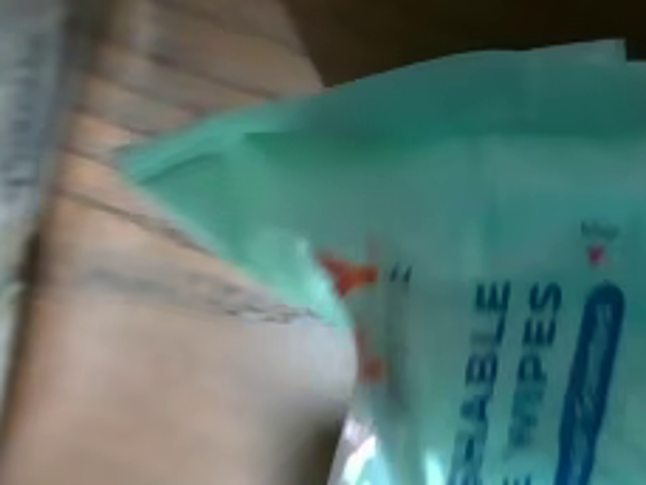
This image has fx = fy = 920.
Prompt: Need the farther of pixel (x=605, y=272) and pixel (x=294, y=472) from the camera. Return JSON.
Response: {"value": "pixel (x=294, y=472)"}

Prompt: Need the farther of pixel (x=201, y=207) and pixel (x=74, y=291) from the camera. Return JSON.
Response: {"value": "pixel (x=74, y=291)"}

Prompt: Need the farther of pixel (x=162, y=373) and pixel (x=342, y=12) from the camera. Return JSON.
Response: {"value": "pixel (x=162, y=373)"}

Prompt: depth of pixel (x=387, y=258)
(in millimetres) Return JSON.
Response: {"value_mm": 88}

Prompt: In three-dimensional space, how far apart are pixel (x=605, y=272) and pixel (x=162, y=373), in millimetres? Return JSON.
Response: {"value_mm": 85}

